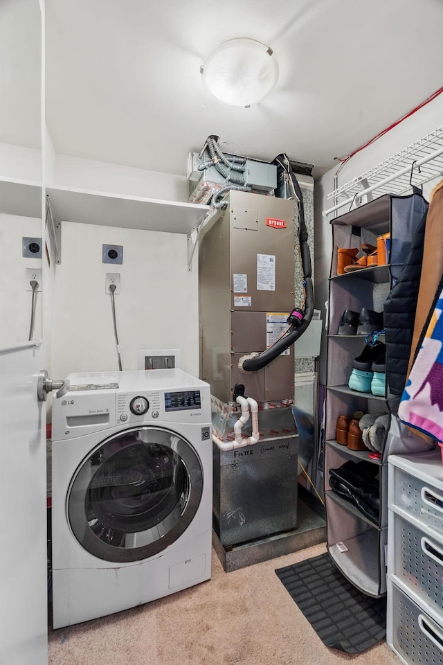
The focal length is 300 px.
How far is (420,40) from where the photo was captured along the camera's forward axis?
132 centimetres

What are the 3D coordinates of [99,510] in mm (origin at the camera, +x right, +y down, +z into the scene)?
(-560, 816, 1394)

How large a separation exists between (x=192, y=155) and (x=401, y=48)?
1.25m

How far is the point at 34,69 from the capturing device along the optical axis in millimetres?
848

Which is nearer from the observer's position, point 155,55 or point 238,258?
point 155,55

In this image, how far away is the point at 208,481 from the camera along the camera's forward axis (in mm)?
1571

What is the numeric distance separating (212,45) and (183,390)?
5.24ft

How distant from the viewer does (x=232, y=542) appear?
70.9 inches

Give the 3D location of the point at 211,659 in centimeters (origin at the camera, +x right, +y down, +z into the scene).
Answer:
(-4, 135, 125)

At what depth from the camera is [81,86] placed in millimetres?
1569

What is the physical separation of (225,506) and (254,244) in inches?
62.7

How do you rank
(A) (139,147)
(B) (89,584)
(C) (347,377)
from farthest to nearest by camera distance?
(A) (139,147), (C) (347,377), (B) (89,584)

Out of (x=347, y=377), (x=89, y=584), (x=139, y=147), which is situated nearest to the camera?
(x=89, y=584)

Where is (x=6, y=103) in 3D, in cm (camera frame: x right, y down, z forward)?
(-40, -43, 57)

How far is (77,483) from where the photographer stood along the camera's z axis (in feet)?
4.41

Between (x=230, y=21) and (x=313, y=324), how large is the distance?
1711 mm

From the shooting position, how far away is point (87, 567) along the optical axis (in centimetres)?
136

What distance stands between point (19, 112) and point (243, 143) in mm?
1730

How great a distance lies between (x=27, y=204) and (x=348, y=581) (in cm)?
214

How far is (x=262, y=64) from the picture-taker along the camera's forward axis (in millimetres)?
1372

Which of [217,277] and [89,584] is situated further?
[217,277]

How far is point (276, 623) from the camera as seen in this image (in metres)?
1.40

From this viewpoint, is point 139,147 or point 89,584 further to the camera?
point 139,147
